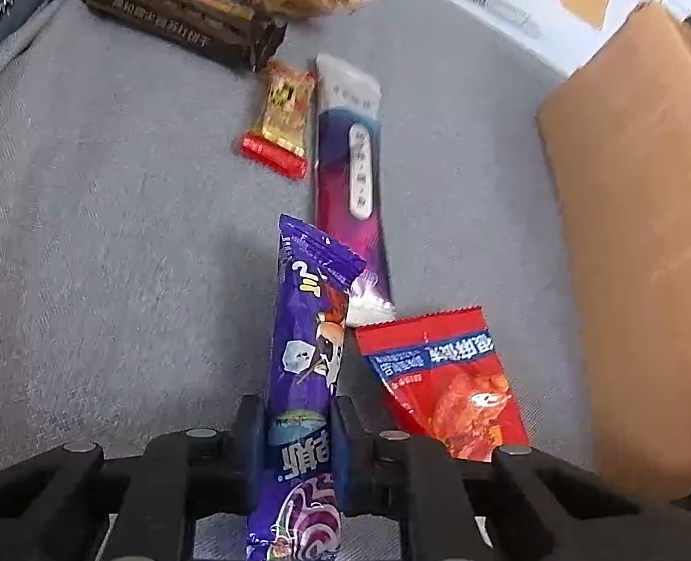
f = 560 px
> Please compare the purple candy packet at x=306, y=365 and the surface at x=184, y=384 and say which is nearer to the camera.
The purple candy packet at x=306, y=365
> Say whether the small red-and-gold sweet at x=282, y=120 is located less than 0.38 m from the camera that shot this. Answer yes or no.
Yes
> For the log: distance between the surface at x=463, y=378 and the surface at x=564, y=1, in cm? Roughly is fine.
49 cm
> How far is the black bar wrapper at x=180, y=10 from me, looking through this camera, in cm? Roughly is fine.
24 cm
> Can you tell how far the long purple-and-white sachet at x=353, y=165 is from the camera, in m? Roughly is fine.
0.25 m
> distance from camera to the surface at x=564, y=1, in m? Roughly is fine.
0.51 m
